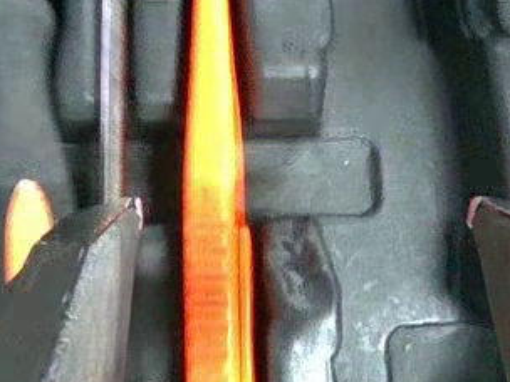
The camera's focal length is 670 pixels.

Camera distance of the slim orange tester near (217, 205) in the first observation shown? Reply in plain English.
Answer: I'd say 12.5cm.
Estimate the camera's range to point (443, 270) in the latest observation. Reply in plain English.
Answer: That's 14.5cm.
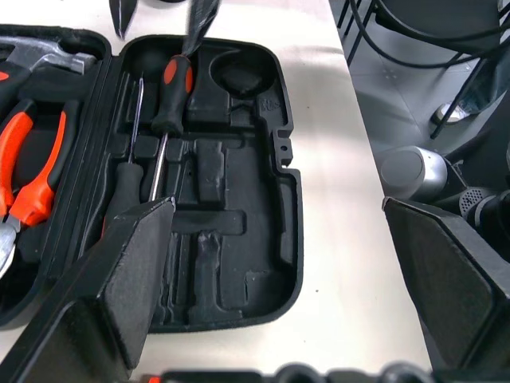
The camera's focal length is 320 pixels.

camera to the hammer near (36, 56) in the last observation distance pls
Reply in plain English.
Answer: That's 24.8cm.
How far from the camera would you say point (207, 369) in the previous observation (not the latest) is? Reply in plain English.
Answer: Approximately 12.0cm.
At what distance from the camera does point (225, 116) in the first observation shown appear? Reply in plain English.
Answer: Maybe 13.0cm.
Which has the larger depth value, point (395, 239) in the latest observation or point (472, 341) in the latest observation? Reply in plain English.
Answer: Point (395, 239) in the latest observation is farther.
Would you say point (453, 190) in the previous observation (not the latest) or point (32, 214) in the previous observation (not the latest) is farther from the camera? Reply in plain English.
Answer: I think point (453, 190) in the previous observation (not the latest).
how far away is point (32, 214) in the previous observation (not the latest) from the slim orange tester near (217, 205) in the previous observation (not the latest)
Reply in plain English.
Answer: They're about 3.3cm apart.
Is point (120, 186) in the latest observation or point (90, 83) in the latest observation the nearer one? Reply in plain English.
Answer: Point (120, 186) in the latest observation, it seems.
